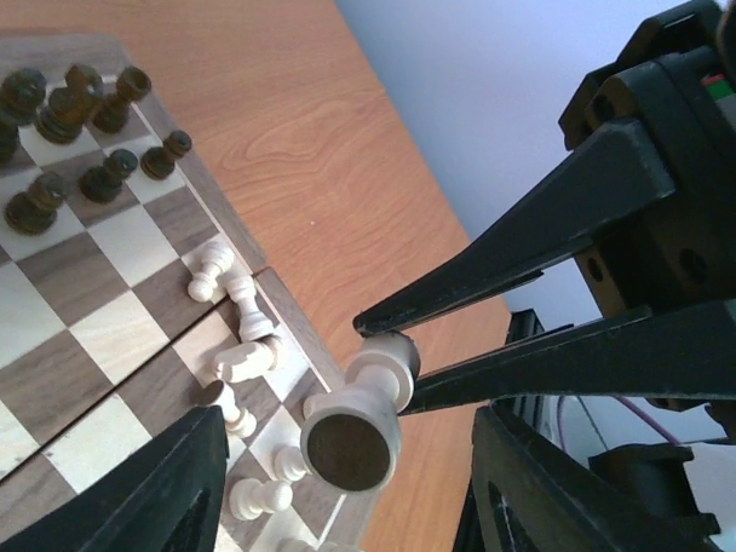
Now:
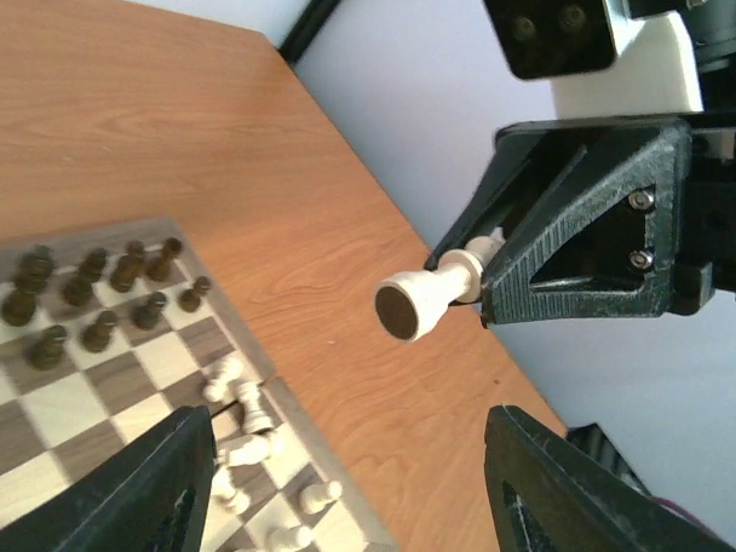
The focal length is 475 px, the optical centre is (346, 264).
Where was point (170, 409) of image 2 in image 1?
[146, 313]
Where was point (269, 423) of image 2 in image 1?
[271, 327]
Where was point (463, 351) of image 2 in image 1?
[432, 236]
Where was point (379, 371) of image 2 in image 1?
[360, 256]
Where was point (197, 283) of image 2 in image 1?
[172, 140]
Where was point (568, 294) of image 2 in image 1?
moved
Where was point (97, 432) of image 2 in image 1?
[50, 350]
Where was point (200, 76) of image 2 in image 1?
out of view
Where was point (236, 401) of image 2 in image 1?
[227, 298]
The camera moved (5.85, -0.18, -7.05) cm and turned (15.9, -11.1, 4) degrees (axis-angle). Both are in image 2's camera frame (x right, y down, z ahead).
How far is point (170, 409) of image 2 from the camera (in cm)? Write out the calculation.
In image 1: (146, 313)
Lens distortion: small
Corrected for the turn = (146, 313) rotated by (-15.9, 11.1, -4) degrees = (246, 458)
Parallax in x = 246 − 170 = 76 px
Pixels from centre = 246 − 346 = -100 px
Depth = (focal length × move right − pixels from centre × move ahead) ÷ parallax = (475 × 5.85 − (-100) × (-7.05)) ÷ 76 = (2778.75 − 705) ÷ 76 = 2073.75 ÷ 76 = 27.3 cm
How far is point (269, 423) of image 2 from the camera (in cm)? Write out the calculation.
In image 1: (271, 327)
Lens distortion: small
Corrected for the turn = (271, 327) rotated by (-15.9, 11.1, -4) degrees = (372, 471)
Parallax in x = 372 − 269 = 103 px
Pixels from centre = 372 − 346 = 26 px
Depth = (focal length × move right − pixels from centre × move ahead) ÷ parallax = (475 × 5.85 − 26 × (-7.05)) ÷ 103 = (2778.75 − (-183.3)) ÷ 103 = 2962.05 ÷ 103 = 28.8 cm
